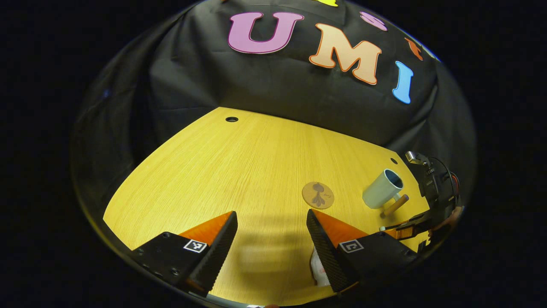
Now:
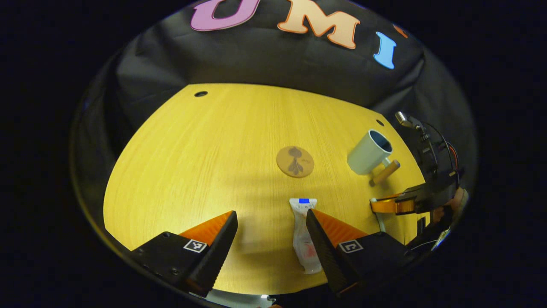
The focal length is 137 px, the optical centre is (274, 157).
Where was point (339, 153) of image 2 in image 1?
[356, 189]
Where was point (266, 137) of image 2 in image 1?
[293, 171]
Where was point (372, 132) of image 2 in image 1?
[386, 171]
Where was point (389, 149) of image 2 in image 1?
[400, 185]
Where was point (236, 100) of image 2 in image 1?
[266, 132]
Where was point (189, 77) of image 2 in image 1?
[221, 99]
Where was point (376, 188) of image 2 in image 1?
[385, 220]
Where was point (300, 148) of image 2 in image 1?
[323, 184]
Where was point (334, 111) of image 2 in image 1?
[352, 149]
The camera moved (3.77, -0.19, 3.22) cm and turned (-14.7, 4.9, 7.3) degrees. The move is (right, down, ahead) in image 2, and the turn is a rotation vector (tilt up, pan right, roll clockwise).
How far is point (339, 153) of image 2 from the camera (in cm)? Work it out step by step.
In image 1: (356, 189)
Lens distortion: too large to triangulate
Depth ~ 32.2 cm
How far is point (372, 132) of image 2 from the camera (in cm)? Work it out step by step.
In image 1: (386, 171)
Lens distortion: too large to triangulate
Depth ~ 25.2 cm
